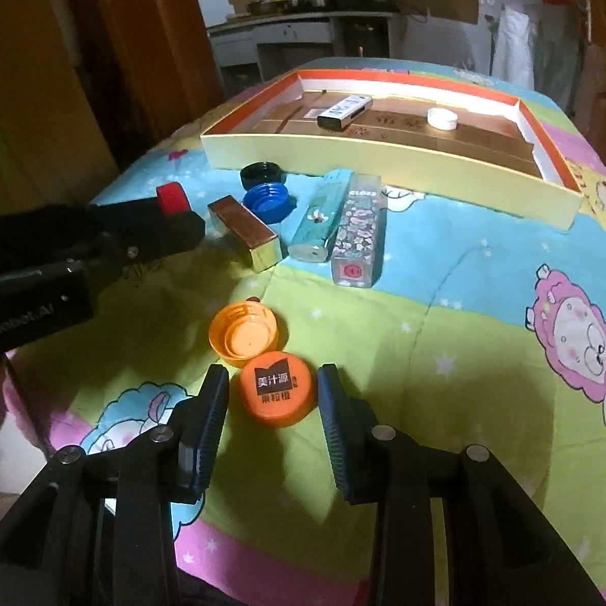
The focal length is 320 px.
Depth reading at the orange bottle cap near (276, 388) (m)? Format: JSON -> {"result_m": 0.12}
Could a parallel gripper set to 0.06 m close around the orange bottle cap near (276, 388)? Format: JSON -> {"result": true}
